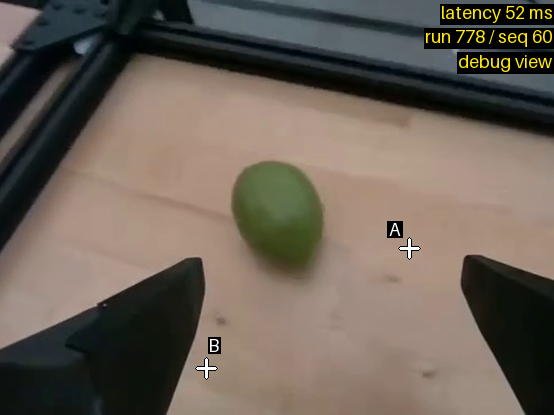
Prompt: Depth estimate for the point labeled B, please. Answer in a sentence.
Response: It's about 19.4cm away.

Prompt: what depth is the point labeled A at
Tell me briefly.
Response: 21.0cm, roughly.

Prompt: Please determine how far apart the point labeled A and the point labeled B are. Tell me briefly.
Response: Roughly 12.8cm.

